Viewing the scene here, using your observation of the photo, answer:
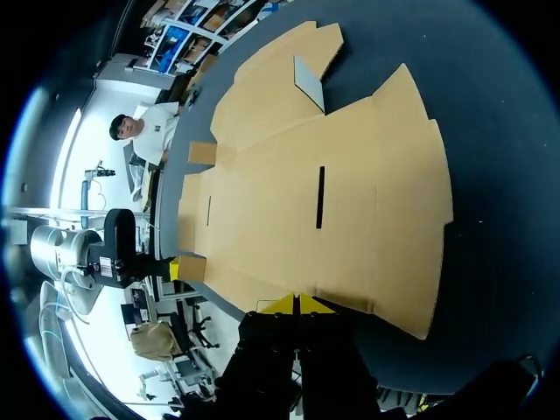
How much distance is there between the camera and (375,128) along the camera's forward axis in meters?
0.09

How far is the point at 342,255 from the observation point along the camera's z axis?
0.350 ft

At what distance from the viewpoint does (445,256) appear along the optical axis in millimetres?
76

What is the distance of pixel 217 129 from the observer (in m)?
0.26

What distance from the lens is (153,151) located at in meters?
1.10

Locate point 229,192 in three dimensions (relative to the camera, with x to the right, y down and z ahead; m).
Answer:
(-0.078, -0.038, 0.212)

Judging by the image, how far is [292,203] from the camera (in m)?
0.14

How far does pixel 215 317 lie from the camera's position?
180.7 cm

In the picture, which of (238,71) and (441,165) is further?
(238,71)

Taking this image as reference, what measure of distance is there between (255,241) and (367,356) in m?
0.14

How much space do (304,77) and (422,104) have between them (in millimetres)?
90

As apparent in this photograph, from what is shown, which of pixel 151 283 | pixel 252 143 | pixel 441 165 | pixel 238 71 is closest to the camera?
pixel 441 165

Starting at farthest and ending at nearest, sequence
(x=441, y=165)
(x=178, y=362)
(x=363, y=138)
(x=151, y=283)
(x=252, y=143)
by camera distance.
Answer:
(x=178, y=362), (x=151, y=283), (x=252, y=143), (x=363, y=138), (x=441, y=165)

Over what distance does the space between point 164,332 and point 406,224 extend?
8.892 ft

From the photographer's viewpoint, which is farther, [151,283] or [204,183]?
[151,283]

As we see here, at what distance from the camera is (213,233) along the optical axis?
0.23m

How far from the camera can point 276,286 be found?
140 mm

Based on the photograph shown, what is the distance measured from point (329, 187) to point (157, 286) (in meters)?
1.41

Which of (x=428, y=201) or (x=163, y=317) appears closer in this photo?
(x=428, y=201)

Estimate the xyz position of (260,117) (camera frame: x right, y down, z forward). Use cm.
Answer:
(-3.9, -12.5, 18.8)

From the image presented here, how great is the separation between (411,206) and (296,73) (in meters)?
0.12

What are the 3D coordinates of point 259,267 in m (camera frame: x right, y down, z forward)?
(-0.030, 0.038, 0.157)

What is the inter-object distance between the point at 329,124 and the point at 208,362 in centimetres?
335.1
